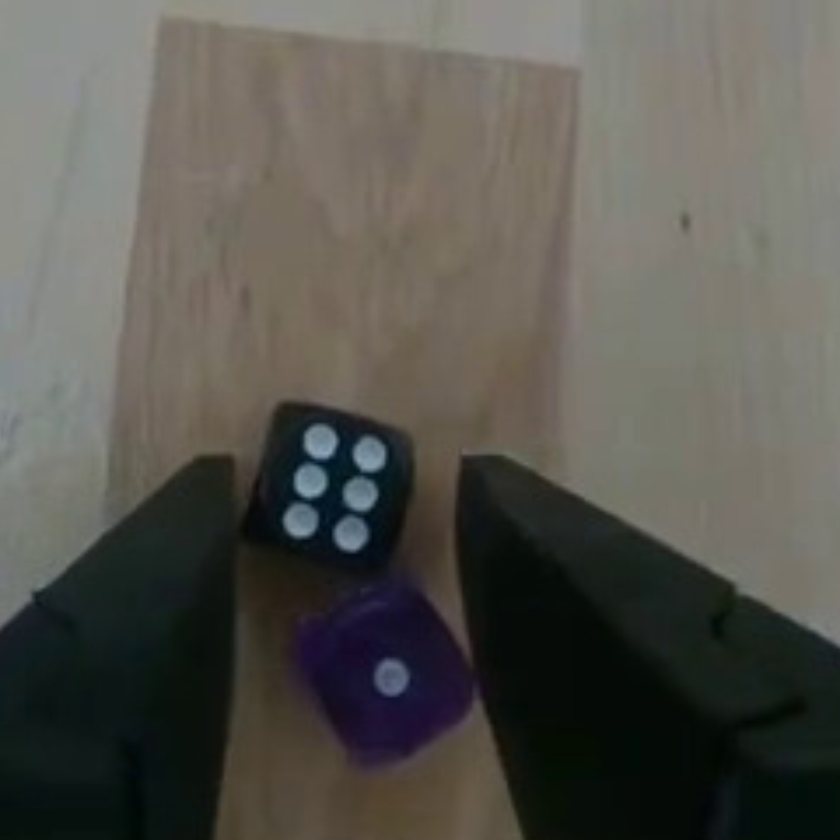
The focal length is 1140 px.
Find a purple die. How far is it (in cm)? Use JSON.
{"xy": [383, 670], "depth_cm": 9.9}
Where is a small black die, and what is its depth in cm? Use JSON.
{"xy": [330, 498], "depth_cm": 10.2}
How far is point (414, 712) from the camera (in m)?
0.10
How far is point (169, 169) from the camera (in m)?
0.12
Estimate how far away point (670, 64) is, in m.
0.12
